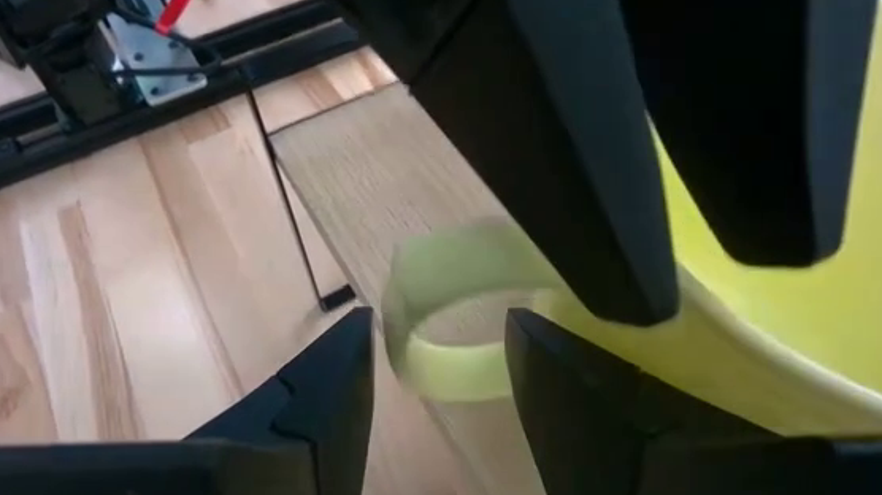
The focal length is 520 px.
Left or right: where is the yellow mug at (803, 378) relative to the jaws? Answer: Right, as far as I can tell.
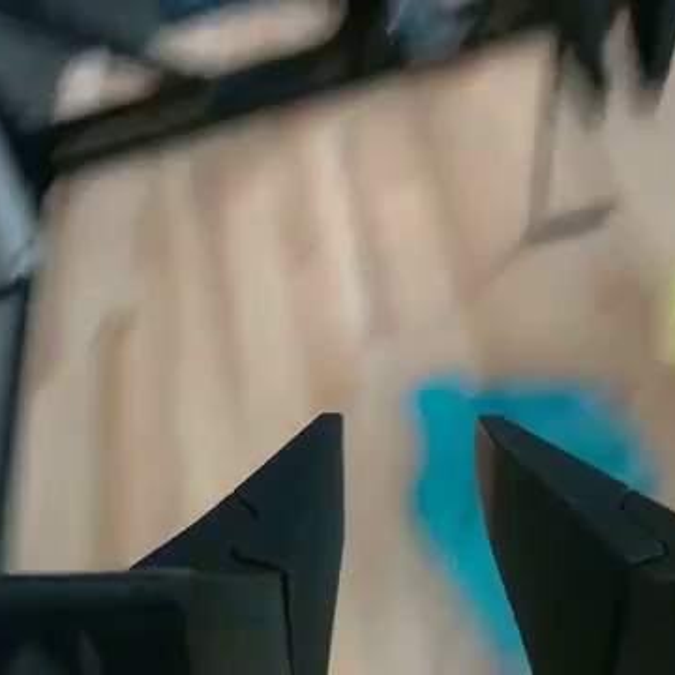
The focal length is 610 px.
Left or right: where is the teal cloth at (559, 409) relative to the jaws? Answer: Right, as far as I can tell.
